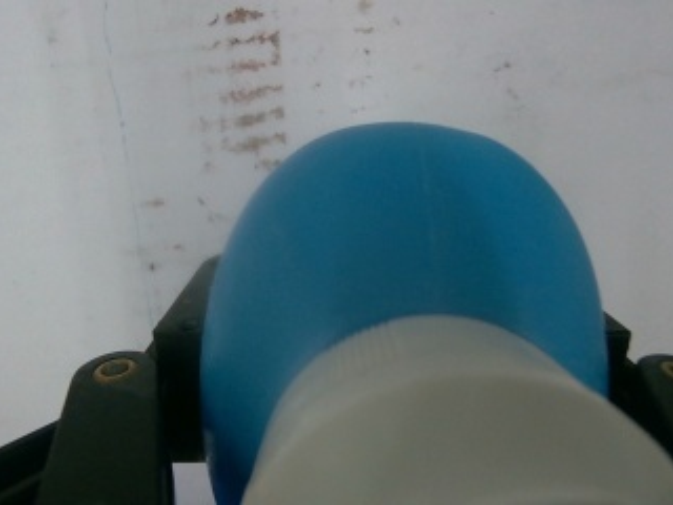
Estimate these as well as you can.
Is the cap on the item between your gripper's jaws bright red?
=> White
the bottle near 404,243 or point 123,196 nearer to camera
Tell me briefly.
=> Closer: the bottle near 404,243
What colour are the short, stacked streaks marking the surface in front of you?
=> Brown
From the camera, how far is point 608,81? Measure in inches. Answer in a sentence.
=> I'd estimate 8.6 inches.
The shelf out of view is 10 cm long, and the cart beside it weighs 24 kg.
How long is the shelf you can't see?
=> The shelf is 10 cm long.
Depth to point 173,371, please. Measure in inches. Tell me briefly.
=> 3.5 inches or so.
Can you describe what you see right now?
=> I see a blue bottle with a white cap up close, between the black jaws of my gripper. Behind it is a white surface with brownish scuff marks, including a stack of short streaks, and a thin line running down the left side.
